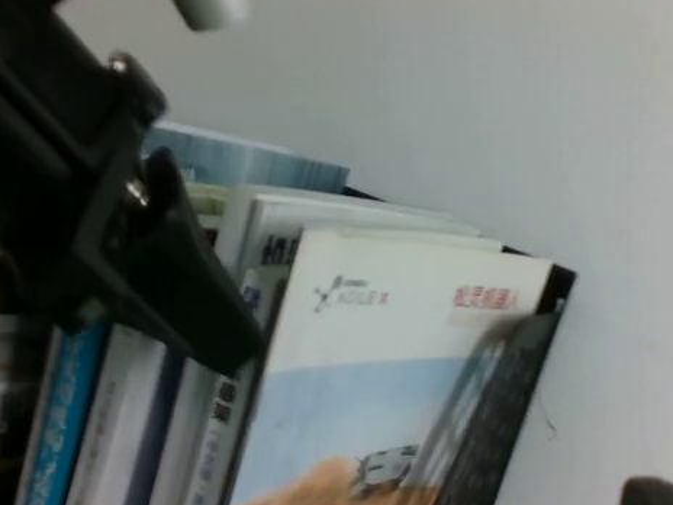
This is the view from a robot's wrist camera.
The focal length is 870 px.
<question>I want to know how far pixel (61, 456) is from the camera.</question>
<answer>39.1cm</answer>
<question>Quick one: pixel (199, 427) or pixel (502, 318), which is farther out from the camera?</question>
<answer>Pixel (502, 318)</answer>
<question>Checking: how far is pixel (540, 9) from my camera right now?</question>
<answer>54.7cm</answer>
